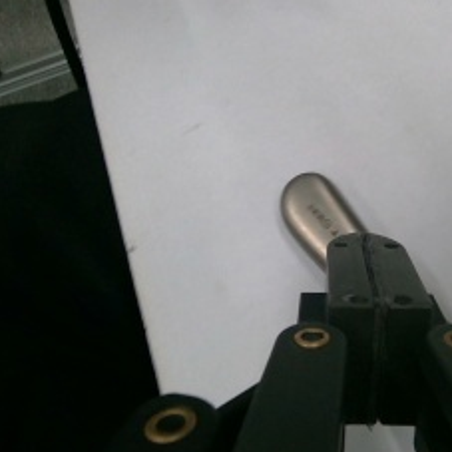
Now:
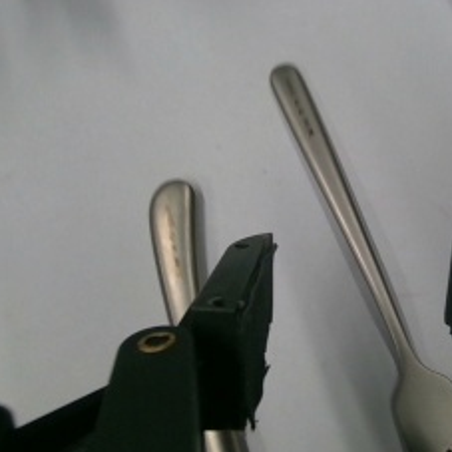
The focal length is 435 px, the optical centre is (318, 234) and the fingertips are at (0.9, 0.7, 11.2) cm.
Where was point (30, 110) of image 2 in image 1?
[211, 57]
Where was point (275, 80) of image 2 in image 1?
out of view
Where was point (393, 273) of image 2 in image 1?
out of view
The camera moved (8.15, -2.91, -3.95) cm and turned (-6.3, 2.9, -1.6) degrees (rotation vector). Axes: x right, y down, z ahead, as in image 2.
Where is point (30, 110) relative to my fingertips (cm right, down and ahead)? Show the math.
Same point in image 1: (211, 57)
Lens distortion: small
Without the rotation = (211, 57) rotated by (6.3, -2.9, 1.6) degrees = (187, -8)
Parallax in x = 187 - 30 = 157 px
Pixels from centre = 187 - 318 = -131 px
Depth = (focal length * move right - pixels from centre * move ahead) / parallax = (435 * 8.15 - (-131) * (-3.95)) / 157 = (3545.25 - 517.45) / 157 = 3027.8 / 157 = 19.3 cm
Right of the camera ≈ -12.9 cm
Down from the camera ≈ -5.6 cm
Offset = (right, down, depth) - fingertips = (-12.9, -5.6, 19.3) - (0.9, 0.7, 11.2) = (-13.8, -6.3, 8.1) cm
Between the fingers? no
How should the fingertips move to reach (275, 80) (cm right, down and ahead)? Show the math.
Same point in image 1: out of view, so can't triangulate
Depth ≈ 18.4 cm
Right of the camera = (x - centre x) * depth / focal length = (275 - 318) * 18.4 / 435 = -1.8 cm
Down from the camera = (y - centre y) * depth / focal length = (80 - 234) * 18.4 / 435 = -6.5 cm
Offset = (right, down, depth) - fingertips = (-1.8, -6.5, 18.4) - (0.9, 0.7, 11.2) = (-2.7, -7.2, 7.2) cm
Between the fingers? no
